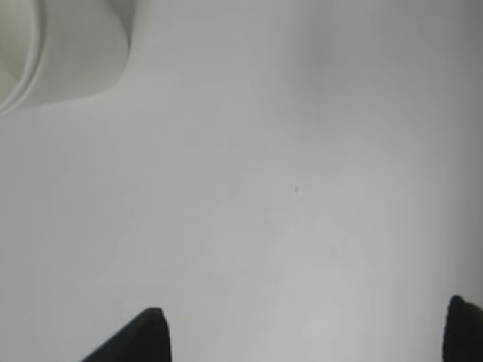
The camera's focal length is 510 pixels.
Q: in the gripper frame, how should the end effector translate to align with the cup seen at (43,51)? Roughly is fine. Left: 9 centimeters, up: 6 centimeters.
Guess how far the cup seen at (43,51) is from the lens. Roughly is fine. 19 centimeters.
